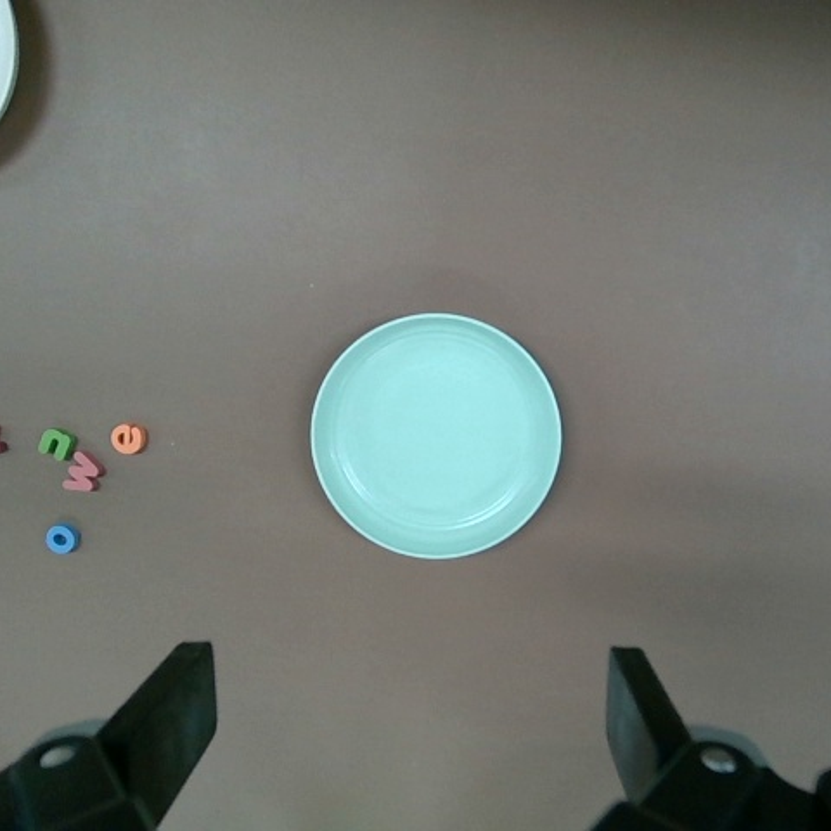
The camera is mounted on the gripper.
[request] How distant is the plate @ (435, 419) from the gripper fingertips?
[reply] Around 15.4 in.
